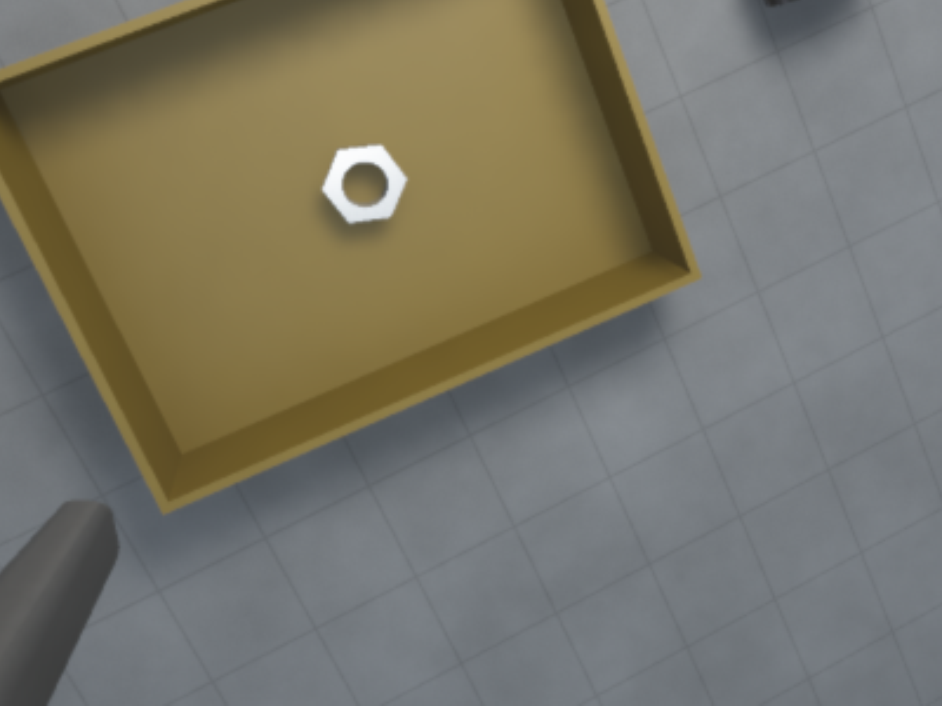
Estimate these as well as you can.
> In the approach direction, what's the distance between the fingertips and the nut at [363, 208]? Round it. Tell me briefly.
28 cm from the fingertips.
> Distance from the jaw tips to the tray at [241, 151] along the approach axis? Round it. Tell me briefly.
29 cm or so.
> How much approach distance remains between the fingertips and the point at [446, 248]? Round it. Answer in a sentence.
It's 30 cm.
> If the gripper moves 70 cm in the direction it points, is it still short of the point at [580, 95], or not? Return a boolean.
false
> Horizontally speaking, is the tray at [241, 151] right of the tool tip? Return a boolean.
false
